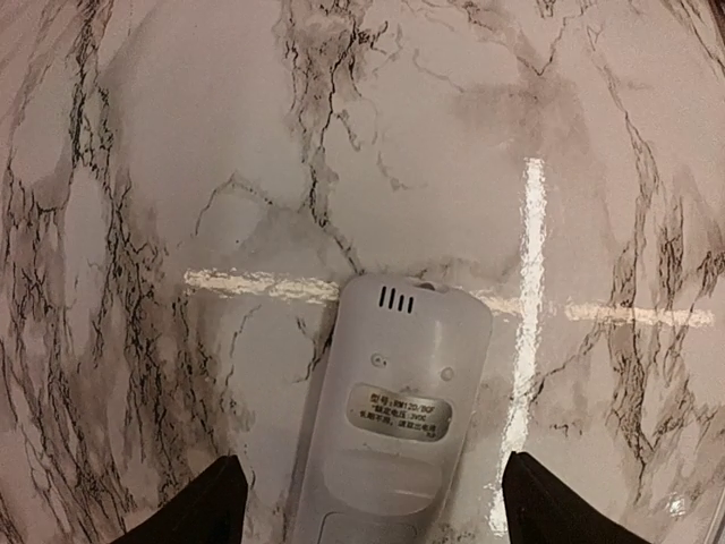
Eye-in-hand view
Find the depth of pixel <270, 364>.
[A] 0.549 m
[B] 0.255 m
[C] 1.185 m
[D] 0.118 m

D

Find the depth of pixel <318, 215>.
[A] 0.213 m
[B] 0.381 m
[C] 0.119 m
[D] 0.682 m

C

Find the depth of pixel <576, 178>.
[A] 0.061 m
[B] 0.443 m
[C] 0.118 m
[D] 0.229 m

C

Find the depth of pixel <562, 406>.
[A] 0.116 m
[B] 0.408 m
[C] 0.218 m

A

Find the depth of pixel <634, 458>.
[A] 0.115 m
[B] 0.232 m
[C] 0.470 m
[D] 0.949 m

A

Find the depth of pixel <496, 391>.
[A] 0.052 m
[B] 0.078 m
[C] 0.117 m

C

